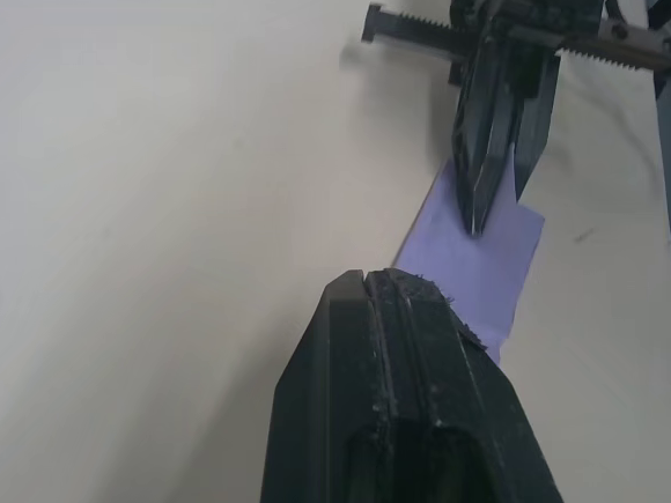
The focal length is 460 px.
Behind the paper at pixel (x=478, y=265), at a greater camera distance, sits the surface at (x=339, y=51), by 4 cm.
Relative to the camera, the surface at (x=450, y=337) sits at a depth of 7 cm.
Measured point to point, the paper at pixel (x=478, y=265) and the surface at (x=197, y=436) are 11 cm apart.
The distance from the surface at (x=618, y=137) to the surface at (x=241, y=142) is 18 cm.
The camera depth at the surface at (x=241, y=142) is 17 cm.
The surface at (x=292, y=423) has a depth from the camera of 6 cm.
Of the surface at (x=389, y=35) and the surface at (x=618, y=137), the camera is farther from the surface at (x=618, y=137).
The 3D distance between the surface at (x=450, y=337) and the surface at (x=339, y=51) comes to 17 cm.
